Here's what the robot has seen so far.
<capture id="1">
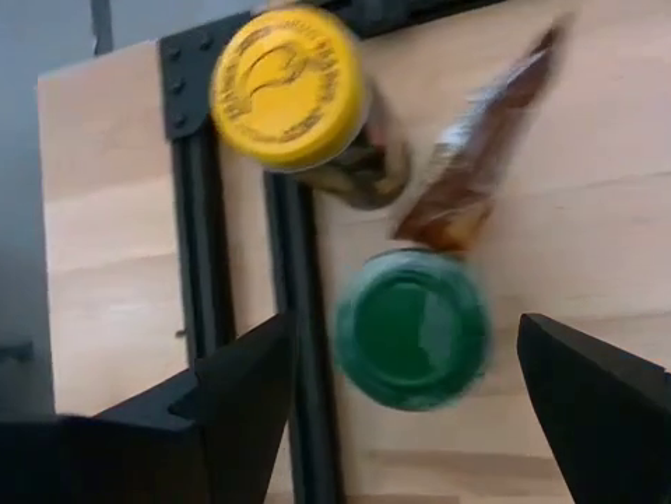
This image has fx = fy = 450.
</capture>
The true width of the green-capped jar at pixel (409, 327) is four centimetres.
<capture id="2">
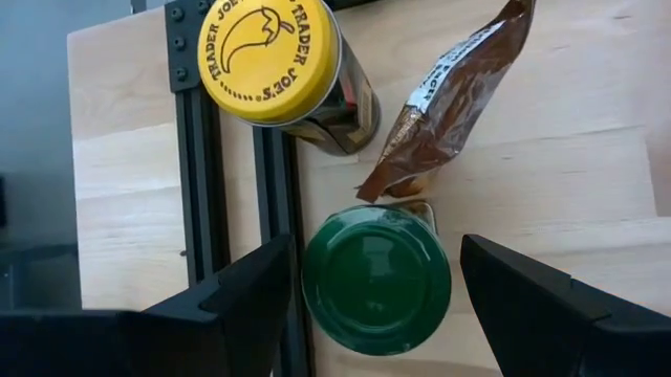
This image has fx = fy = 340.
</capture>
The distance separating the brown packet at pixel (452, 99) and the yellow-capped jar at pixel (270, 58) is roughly six centimetres.
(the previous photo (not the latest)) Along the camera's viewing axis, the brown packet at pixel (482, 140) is thirteen centimetres out.
